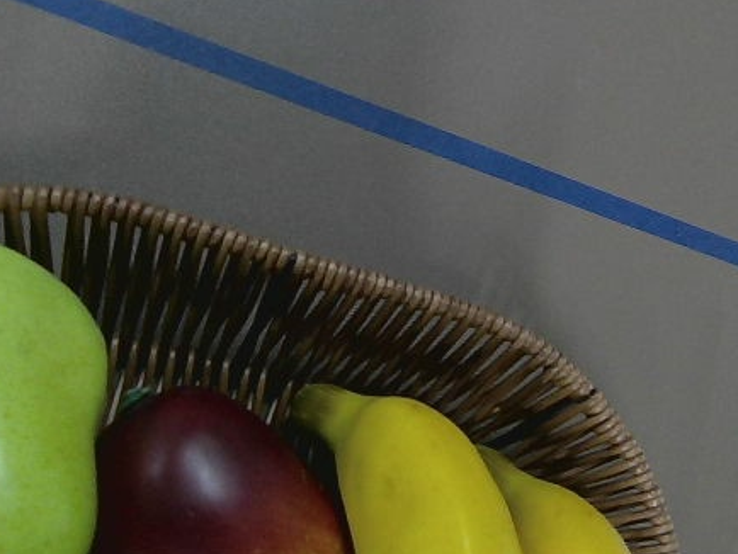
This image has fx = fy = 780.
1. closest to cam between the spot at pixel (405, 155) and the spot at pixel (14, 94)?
Looks like the spot at pixel (14, 94).
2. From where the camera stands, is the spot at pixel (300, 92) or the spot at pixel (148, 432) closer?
The spot at pixel (148, 432) sits closer.
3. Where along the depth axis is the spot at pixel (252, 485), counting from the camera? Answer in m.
0.192 m or so.
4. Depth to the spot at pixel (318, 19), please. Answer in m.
It's 0.275 m away.
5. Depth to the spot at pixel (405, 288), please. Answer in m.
Looks like 0.237 m.
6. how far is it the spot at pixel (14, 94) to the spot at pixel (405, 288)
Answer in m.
That's roughly 0.133 m.
